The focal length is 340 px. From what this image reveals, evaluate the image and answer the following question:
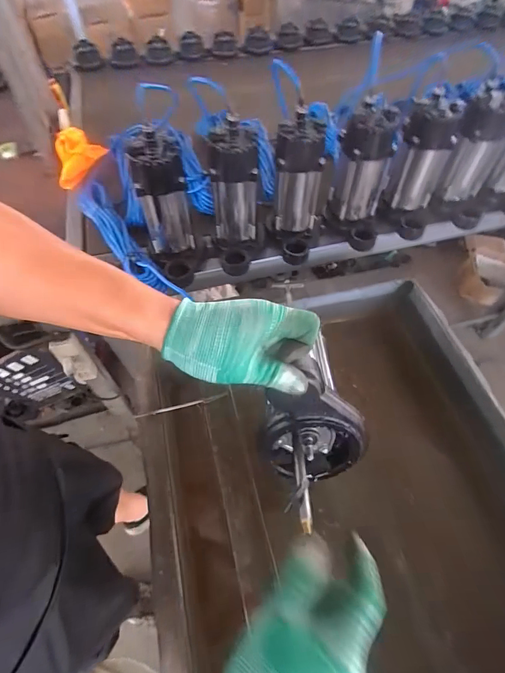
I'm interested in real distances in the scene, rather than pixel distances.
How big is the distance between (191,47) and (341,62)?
1.928 feet

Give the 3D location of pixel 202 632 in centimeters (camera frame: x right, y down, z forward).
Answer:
(-8.9, 52.8, 61.5)

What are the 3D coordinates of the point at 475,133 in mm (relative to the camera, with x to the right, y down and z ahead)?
(436, -396, 672)

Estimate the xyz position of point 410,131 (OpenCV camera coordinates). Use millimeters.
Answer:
(300, -388, 652)

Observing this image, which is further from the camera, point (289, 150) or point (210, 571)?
point (210, 571)

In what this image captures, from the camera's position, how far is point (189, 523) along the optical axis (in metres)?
0.761

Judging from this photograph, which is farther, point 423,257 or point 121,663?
point 423,257

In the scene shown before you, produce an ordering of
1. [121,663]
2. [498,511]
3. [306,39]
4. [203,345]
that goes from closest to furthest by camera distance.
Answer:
1. [203,345]
2. [498,511]
3. [121,663]
4. [306,39]

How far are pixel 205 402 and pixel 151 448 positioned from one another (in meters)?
0.108

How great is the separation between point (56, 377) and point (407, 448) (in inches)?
44.06

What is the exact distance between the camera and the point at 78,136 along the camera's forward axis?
3.034 ft

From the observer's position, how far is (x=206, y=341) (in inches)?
11.22

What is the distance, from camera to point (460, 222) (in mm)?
753

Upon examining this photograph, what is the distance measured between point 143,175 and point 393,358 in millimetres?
670

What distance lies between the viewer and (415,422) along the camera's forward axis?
0.817 m

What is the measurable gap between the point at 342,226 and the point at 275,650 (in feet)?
2.409

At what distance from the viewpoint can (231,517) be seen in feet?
1.599

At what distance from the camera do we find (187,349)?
0.936 ft

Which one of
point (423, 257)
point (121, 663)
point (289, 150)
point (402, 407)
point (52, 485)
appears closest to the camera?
point (52, 485)

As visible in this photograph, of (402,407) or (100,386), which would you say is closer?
(402,407)

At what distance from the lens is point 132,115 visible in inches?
43.50

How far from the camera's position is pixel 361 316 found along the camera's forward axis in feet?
2.657
